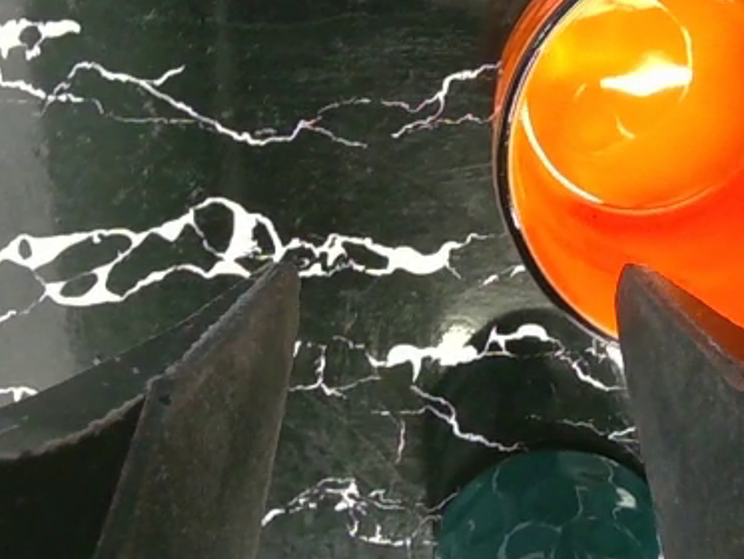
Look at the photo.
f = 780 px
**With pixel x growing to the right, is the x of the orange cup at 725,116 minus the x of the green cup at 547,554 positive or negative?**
Positive

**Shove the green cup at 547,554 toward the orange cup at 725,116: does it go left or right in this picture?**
Right

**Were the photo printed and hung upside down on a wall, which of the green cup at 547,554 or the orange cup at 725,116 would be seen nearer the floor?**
The orange cup

